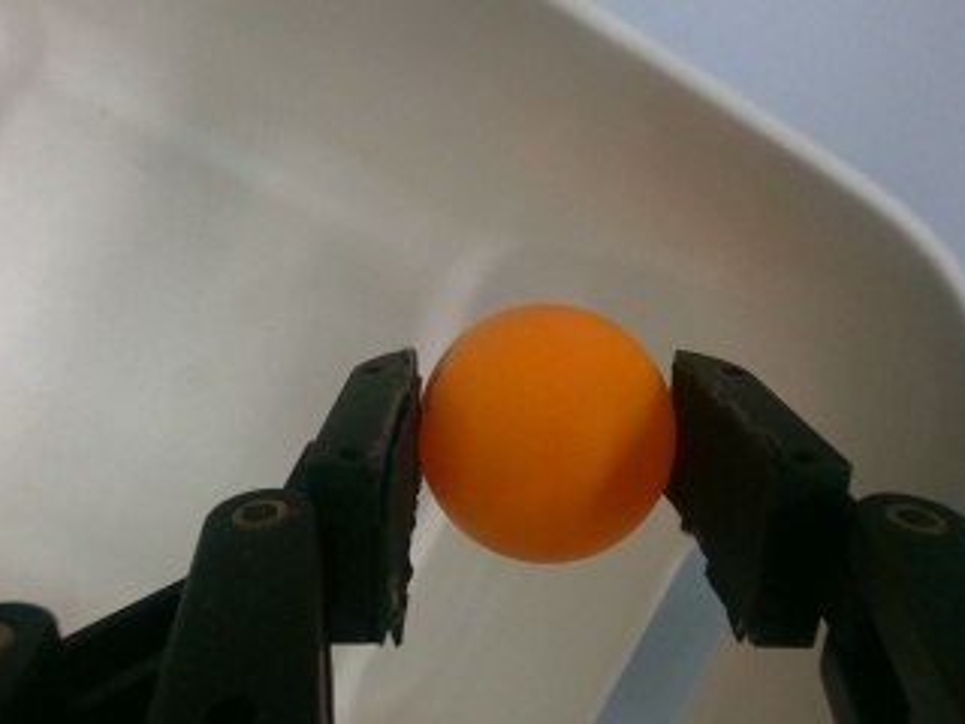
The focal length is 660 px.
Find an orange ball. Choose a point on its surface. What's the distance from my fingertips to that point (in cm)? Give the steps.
Where the fingertips would meet: pixel (544, 405), depth ≈ 11.4 cm
Orange ball: pixel (547, 414), depth ≈ 8.0 cm
Ahead = object depth − fingertip depth = 8.0 − 11.4 = -3.4 cm
Right of the fingertips ≈ -0.2 cm
Down from the fingertips ≈ -0.1 cm
Total distance = √(ahead² + right² + down²) = √((-3.4)² + (-0.2)² + (-0.1)²) = 3.4 cm
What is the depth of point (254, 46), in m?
0.210
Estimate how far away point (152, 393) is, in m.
0.209
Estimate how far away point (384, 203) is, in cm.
20.9
